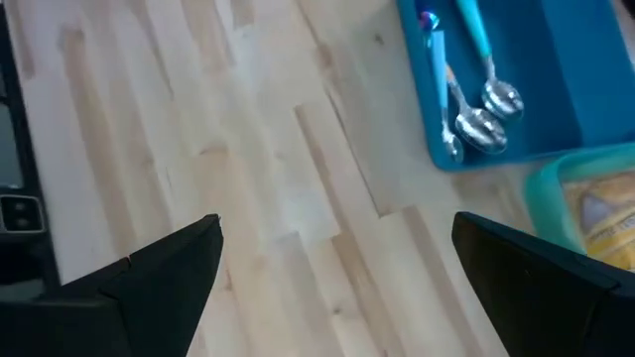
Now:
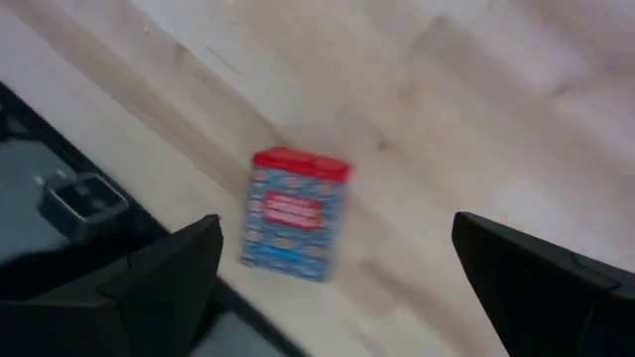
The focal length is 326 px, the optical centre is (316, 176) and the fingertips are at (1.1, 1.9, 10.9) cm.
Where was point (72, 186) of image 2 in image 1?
[15, 201]
